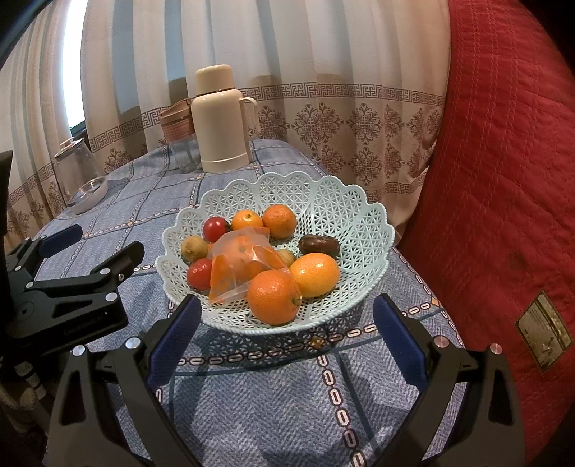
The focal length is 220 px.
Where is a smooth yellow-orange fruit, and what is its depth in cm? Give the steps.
Position in the image: (316, 271)
Endpoints: (306, 254), (327, 292)
Size in the image = √((327 − 306)² + (292 − 254)²) = 43 px
Physical size ≈ 3.6 cm
Distance from the camera = focal length × physical size / size in the image = 220 × 3.6 / 43 = 18.4 cm
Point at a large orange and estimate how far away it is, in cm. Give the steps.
Position in the image: (274, 295)
Endpoints: (250, 308), (297, 286)
Size in the image = √((297 − 250)² + (308 − 286)²) = 52 px
Physical size ≈ 3.6 cm
Distance from the camera = focal length × physical size / size in the image = 220 × 3.6 / 52 = 15.2 cm
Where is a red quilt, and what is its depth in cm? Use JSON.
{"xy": [474, 248], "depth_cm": 63.1}
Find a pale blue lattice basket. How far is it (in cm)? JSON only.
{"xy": [326, 206], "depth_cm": 26.2}
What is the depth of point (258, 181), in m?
0.281
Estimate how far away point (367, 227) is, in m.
0.210
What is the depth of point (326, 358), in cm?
14.2
